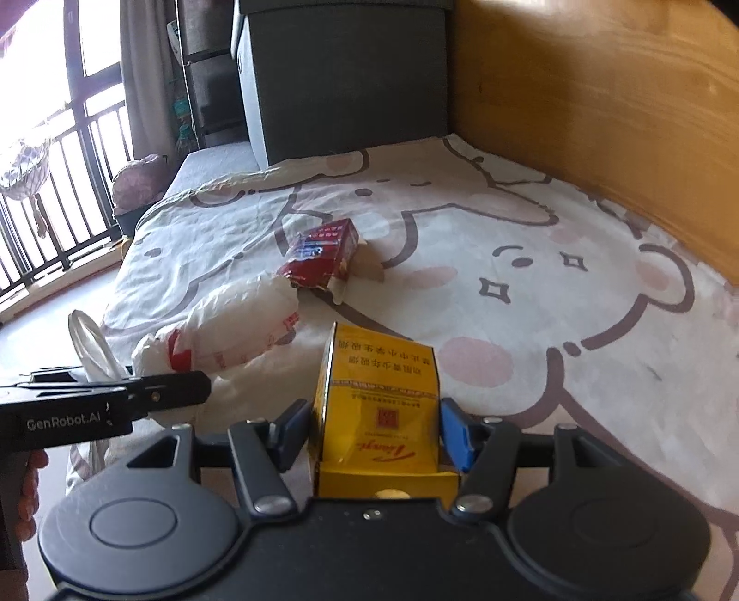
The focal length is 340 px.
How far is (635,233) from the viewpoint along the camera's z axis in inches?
12.05

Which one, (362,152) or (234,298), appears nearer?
(234,298)

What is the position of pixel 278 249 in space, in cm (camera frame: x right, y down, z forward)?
(-10.2, -7.3, 33.8)

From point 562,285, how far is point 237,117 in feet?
4.020

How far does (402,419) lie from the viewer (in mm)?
123

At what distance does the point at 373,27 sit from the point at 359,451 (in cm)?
61.4

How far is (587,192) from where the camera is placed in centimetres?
38.1

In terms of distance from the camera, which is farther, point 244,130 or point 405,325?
point 244,130

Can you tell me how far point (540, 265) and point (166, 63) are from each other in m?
1.876

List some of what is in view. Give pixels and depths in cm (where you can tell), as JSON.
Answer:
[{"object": "bag", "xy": [231, 328], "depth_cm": 19.0}, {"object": "balcony railing", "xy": [46, 185]}, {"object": "yellow carton", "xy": [379, 393], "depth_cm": 12.7}]

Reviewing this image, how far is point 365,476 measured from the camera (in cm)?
10.1

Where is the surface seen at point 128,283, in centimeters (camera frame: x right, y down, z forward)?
(-28.1, -4.2, 31.1)

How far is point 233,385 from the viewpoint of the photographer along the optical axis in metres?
0.203

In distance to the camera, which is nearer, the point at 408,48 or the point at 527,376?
the point at 527,376

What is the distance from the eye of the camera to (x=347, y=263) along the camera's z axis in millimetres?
272

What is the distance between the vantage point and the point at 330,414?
118 mm

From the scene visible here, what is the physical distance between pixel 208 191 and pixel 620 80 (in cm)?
60.5

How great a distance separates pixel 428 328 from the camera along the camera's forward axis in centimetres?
23.7
